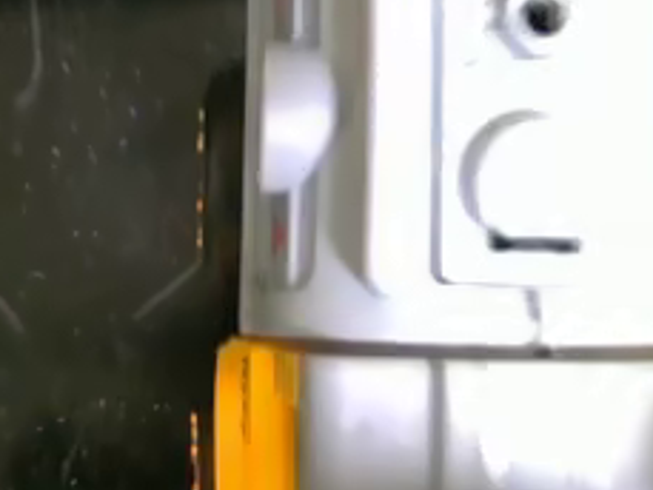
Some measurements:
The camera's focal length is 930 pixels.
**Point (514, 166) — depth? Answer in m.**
Maybe 0.073 m.

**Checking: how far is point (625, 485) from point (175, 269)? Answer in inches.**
They're about 3.3 in apart.

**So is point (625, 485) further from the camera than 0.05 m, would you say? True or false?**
true

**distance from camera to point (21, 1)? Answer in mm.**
It's roughly 146 mm from the lens.

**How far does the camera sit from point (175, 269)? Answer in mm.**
143 mm.

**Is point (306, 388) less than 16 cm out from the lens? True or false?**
true

